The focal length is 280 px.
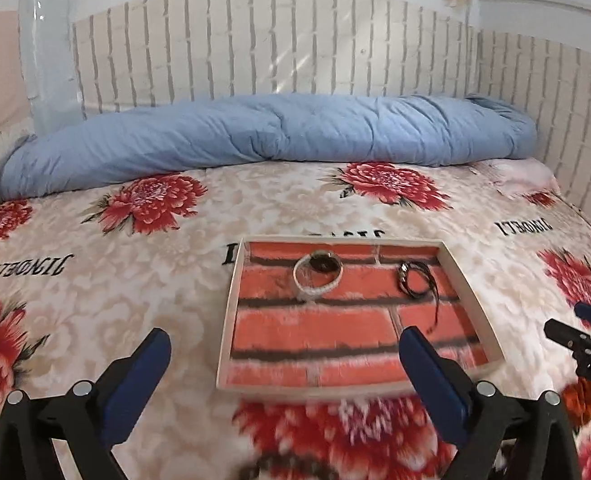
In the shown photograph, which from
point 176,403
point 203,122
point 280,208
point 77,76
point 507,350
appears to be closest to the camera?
point 176,403

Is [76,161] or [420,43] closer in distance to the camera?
[76,161]

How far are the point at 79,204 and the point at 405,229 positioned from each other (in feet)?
2.561

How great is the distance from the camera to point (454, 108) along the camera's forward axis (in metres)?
0.784

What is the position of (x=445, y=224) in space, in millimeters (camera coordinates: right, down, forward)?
(307, -34, 515)

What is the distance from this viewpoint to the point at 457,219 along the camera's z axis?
1.778 ft

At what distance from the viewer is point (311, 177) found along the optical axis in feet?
2.192

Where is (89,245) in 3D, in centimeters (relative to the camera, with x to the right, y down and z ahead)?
(-39.8, 0.5, 43.3)

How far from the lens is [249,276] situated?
38.9 cm

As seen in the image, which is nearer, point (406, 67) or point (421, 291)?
point (421, 291)

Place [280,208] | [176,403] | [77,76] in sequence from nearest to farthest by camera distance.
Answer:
[176,403] → [280,208] → [77,76]

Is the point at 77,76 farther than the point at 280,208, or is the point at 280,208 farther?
the point at 77,76

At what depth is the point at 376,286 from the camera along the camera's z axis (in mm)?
386

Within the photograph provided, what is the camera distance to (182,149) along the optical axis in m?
0.653

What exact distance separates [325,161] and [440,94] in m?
0.877

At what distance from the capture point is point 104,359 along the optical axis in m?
0.258

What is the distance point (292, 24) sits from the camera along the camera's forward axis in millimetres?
844

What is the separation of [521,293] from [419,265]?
0.697ft

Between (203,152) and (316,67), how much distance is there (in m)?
0.644

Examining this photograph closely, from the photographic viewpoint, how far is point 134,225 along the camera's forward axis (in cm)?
48.5

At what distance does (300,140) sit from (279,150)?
0.202 feet

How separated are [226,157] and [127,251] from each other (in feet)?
1.231

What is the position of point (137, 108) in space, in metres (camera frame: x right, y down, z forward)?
(-0.600, -0.515, 0.864)
